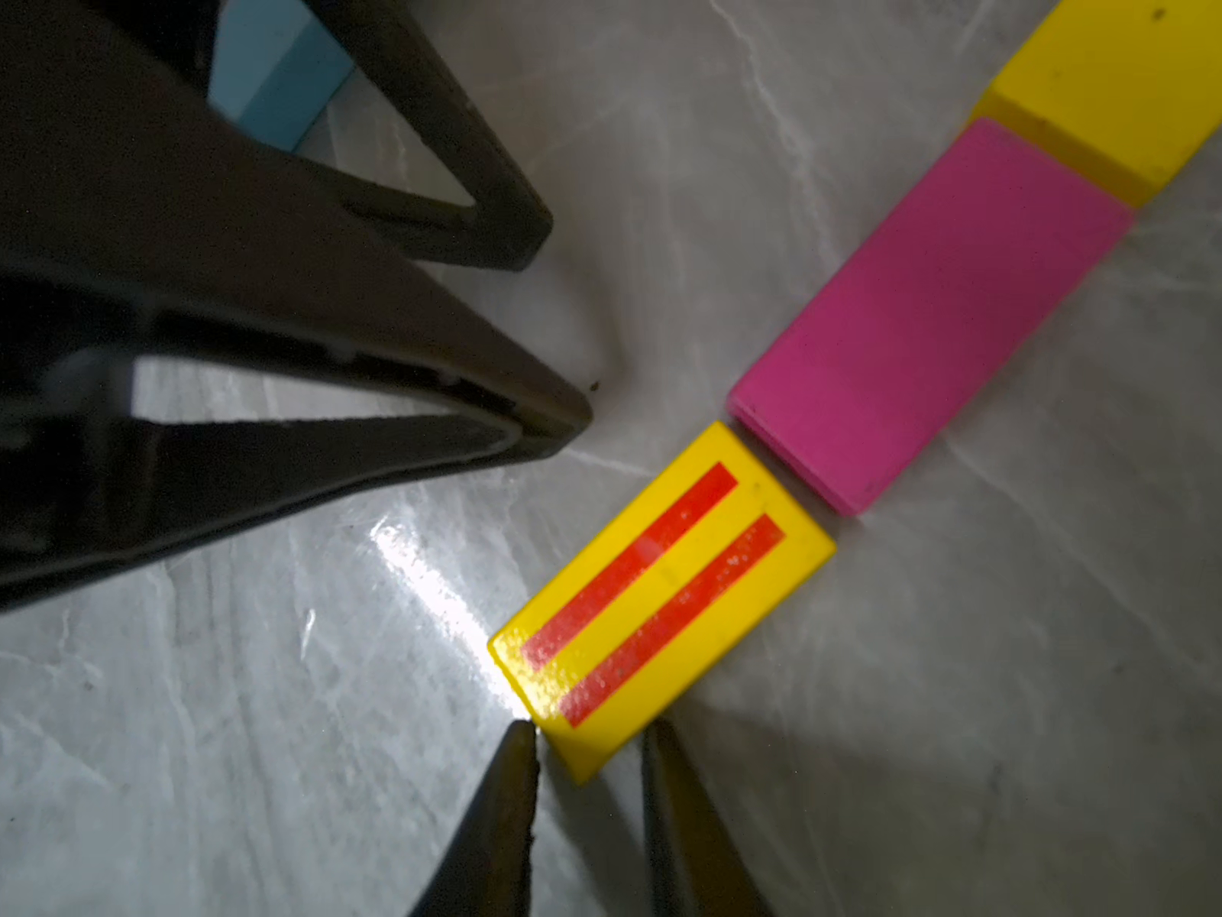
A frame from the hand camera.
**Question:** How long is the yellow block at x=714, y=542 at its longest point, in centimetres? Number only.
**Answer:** 5.7

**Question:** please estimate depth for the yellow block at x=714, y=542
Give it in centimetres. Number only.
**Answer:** 8.7

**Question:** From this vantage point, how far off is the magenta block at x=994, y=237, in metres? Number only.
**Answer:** 0.083

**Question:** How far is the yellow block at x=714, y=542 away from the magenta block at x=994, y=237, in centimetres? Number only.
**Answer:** 6.4

